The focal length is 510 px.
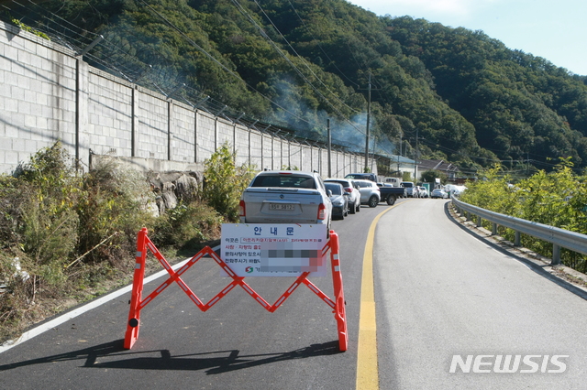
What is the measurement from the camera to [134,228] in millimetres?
8734

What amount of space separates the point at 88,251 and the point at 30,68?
181 inches

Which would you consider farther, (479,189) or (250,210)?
(479,189)

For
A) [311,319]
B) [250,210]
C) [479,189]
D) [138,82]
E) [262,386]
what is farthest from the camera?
[479,189]

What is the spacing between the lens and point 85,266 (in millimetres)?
7402

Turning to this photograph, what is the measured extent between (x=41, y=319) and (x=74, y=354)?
1.21 m

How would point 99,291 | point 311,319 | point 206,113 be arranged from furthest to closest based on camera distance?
point 206,113 → point 99,291 → point 311,319

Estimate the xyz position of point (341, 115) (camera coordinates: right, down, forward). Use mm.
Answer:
(6744, -11112, 71688)

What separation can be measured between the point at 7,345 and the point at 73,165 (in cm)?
700

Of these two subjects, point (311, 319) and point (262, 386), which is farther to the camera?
point (311, 319)

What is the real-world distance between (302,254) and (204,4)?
5779 centimetres

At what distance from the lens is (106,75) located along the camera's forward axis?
535 inches

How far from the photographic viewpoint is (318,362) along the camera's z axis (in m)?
4.34

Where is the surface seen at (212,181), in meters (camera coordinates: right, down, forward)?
(-2.36, -0.39, 14.86)

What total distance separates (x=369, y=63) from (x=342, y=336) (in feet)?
242

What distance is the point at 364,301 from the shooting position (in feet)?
21.1

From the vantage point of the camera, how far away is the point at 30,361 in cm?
428

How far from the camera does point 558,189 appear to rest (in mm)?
13484

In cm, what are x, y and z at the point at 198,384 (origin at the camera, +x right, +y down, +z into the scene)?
(-72, 145, 390)

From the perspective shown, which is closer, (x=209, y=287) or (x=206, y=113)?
(x=209, y=287)

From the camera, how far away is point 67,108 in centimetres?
1122

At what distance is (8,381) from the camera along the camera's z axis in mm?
3871

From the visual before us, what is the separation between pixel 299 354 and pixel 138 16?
1701 inches
